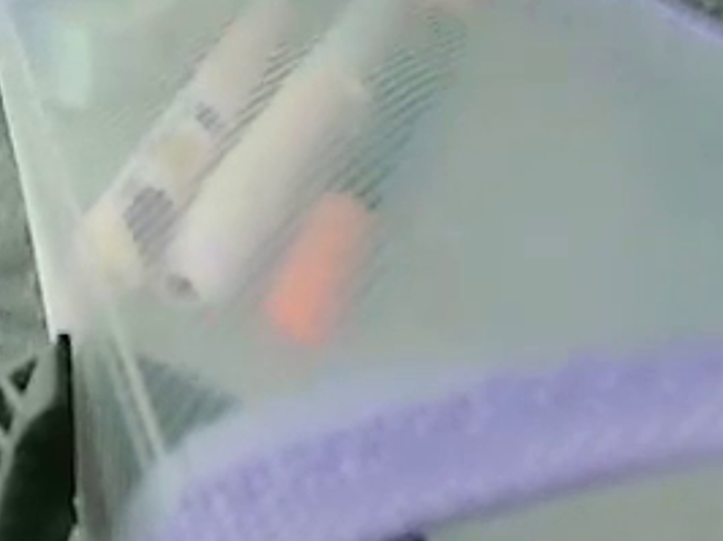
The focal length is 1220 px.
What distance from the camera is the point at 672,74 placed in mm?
267

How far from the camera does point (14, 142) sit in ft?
0.890

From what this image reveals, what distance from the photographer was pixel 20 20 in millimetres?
254

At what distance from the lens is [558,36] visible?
0.264 metres

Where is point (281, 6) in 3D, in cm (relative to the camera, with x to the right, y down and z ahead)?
(-1.6, -5.5, 25.2)

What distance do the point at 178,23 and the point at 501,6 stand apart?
0.230ft

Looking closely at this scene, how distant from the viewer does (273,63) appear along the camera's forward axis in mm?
239

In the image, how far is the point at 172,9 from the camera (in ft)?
0.814

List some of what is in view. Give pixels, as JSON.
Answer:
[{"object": "clear pouch", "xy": [452, 199]}]

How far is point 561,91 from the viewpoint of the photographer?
248mm

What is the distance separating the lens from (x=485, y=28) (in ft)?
0.845

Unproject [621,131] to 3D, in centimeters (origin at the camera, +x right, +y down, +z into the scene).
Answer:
(4.9, -2.7, 24.2)
